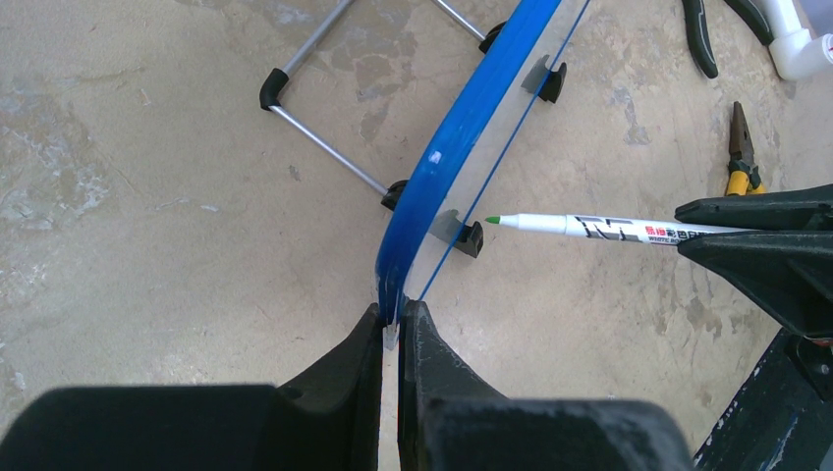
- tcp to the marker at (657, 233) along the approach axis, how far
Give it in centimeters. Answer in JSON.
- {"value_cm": 4.0}
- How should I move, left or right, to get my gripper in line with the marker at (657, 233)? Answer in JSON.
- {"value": "right"}
